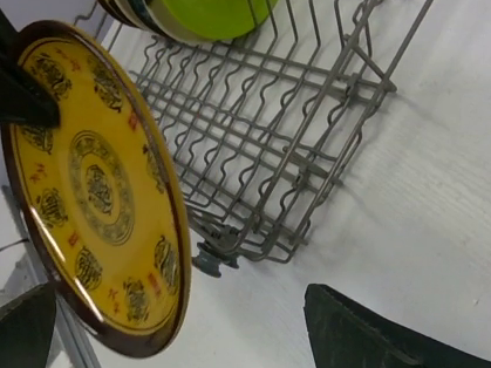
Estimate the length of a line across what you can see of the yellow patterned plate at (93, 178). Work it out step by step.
Actual size ≈ 14.6 cm
Edges: (34, 24), (159, 350)
Size in the image = √((159 - 34)² + (350 - 24)²) = 349 px
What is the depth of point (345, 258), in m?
0.369
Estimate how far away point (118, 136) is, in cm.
19.5
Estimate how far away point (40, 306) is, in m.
0.134
